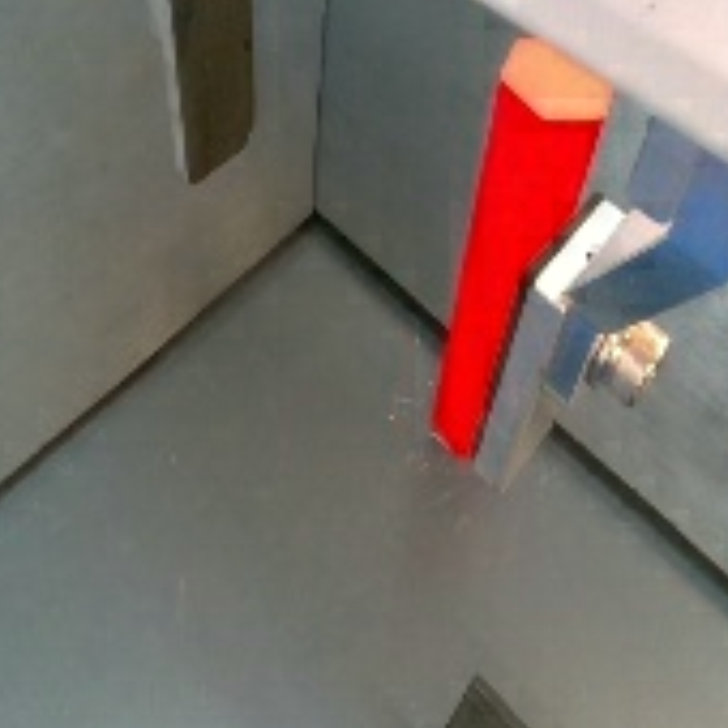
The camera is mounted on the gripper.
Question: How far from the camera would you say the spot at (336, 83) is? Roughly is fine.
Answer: around 411 millimetres

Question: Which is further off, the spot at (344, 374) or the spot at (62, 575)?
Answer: the spot at (344, 374)

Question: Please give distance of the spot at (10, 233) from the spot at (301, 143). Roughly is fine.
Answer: around 172 millimetres

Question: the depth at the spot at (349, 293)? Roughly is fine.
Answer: around 393 millimetres

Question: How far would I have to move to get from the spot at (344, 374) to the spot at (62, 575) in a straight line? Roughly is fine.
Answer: around 161 millimetres

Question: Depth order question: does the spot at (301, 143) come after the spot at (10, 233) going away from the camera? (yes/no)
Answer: yes

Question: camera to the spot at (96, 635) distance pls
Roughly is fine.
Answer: around 281 millimetres

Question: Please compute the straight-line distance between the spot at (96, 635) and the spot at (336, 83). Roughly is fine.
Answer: around 271 millimetres

